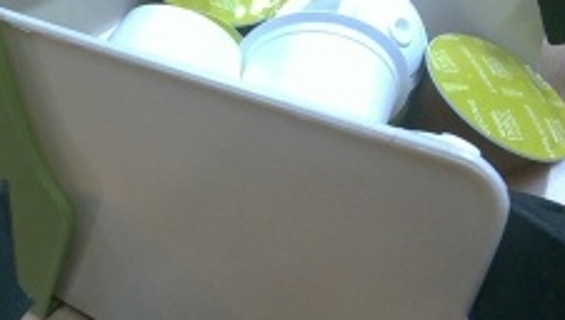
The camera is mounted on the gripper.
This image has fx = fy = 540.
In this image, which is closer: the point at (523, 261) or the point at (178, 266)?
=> The point at (523, 261).
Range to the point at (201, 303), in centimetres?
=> Approx. 14.0 centimeters.
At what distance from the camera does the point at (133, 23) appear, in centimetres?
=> Approx. 15.4 centimeters.
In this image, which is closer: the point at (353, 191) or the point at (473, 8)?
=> The point at (353, 191).
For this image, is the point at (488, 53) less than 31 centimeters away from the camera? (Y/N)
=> Y.
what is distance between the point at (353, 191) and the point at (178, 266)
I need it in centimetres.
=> Approx. 6.6 centimeters.
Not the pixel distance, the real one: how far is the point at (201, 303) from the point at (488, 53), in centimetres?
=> Approx. 12.6 centimeters.
